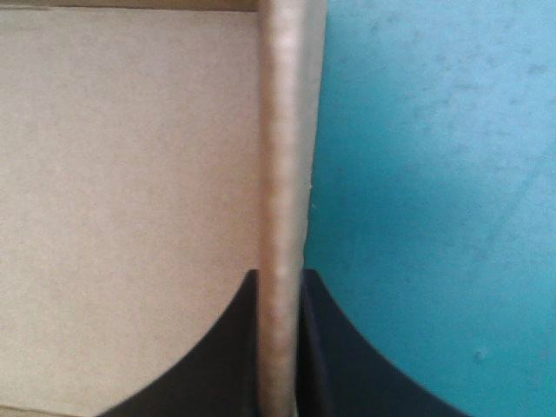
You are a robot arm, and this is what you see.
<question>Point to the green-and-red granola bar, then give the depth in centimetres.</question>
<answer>Not found.</answer>
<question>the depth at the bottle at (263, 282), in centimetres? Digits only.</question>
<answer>Not in view.</answer>
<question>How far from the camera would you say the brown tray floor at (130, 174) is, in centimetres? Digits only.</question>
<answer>16.1</answer>
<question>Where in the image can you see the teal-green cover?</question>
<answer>(434, 174)</answer>
